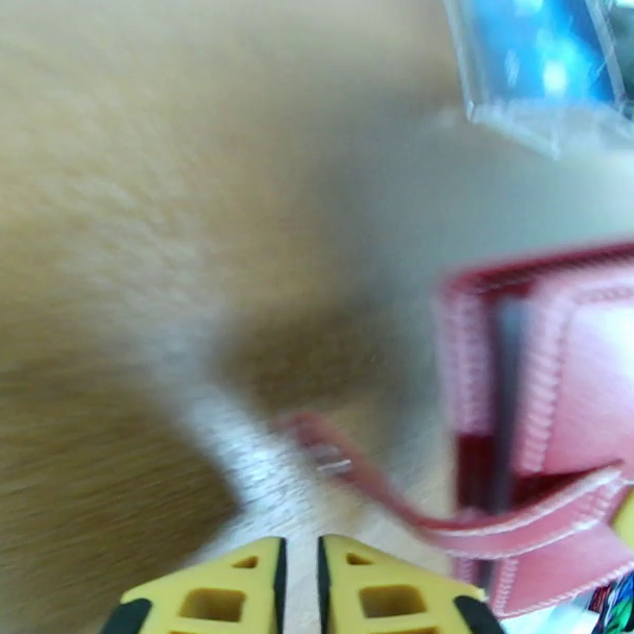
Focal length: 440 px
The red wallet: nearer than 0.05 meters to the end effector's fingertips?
No
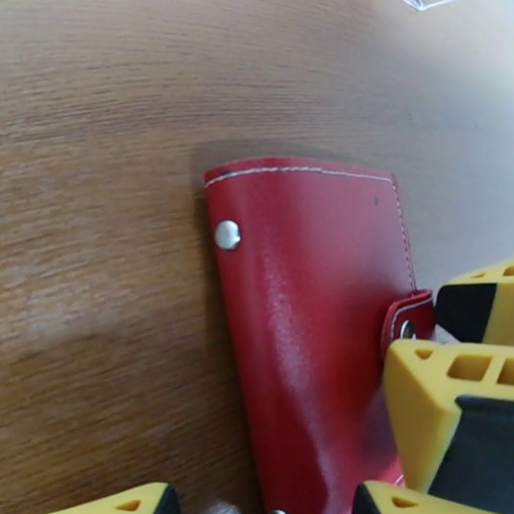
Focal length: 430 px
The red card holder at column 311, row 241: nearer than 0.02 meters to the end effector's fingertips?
No
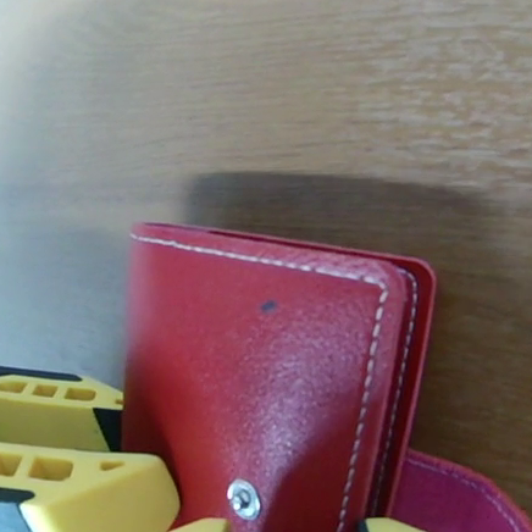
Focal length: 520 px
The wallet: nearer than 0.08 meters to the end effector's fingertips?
Yes
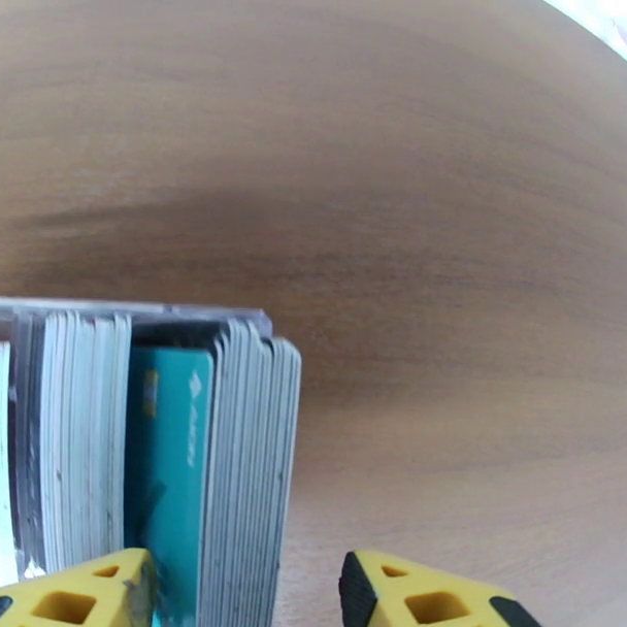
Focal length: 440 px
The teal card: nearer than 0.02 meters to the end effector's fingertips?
No
